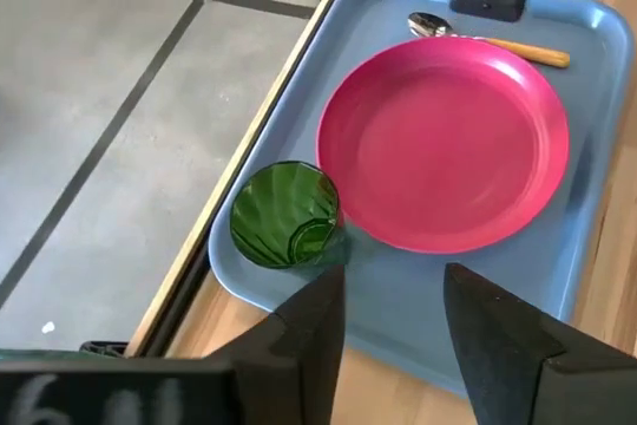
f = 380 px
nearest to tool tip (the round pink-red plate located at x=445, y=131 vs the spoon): the round pink-red plate
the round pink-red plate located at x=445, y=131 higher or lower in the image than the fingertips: higher
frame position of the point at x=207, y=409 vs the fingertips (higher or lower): lower
